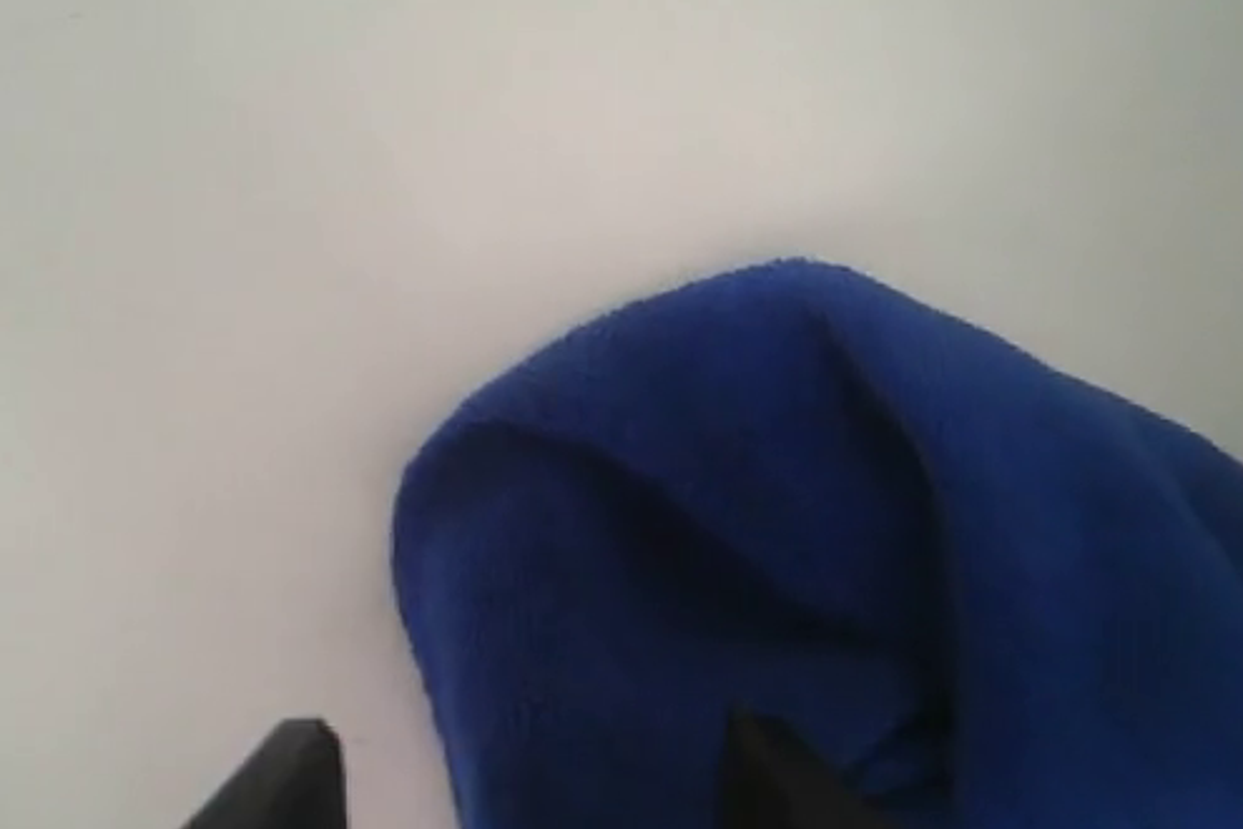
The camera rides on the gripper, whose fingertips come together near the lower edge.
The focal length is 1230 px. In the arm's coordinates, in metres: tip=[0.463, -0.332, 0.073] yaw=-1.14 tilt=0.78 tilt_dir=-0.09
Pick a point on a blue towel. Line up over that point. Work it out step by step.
Blue towel: pixel (787, 493)
Going straight down, the gripper lands at: (376, 819)
Error right in the picture ≈ 0.056 m
Error up in the picture ≈ 0.046 m
Picture right, in the arm's axes = (cos(yaw), sin(yaw)) = (cos(-1.14), sin(-1.14)) = (0.418, -0.909)
Picture up, in the arm's axes = (-sin(yaw), cos(yaw)) = (0.909, 0.418)
Move = error right × picture right + error up × picture up = 0.056 × (0.418, -0.909) + 0.046 × (0.909, 0.418) = (0.065, -0.032) m
Goal = tip + move = (0.463, -0.332) + (0.065, -0.032) = (0.528, -0.364) m
Distance to move = √(0.065² + (-0.032)²) = 0.072 m
Lined up before the move (within 0.02 m)? 0.072 ≥ 0.02, so no
